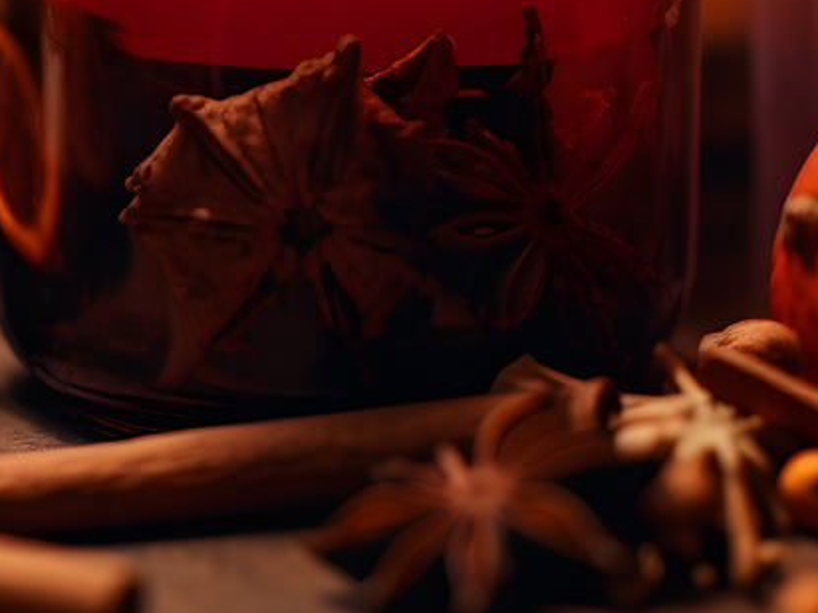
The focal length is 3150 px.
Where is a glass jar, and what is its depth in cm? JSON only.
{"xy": [332, 50], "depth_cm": 36.0}
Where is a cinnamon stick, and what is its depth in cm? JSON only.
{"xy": [155, 471], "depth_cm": 36.1}
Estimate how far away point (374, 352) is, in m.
0.37
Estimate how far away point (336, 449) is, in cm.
36.0
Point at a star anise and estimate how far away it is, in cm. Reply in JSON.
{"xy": [550, 219], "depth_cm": 36.6}
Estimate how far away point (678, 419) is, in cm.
35.8
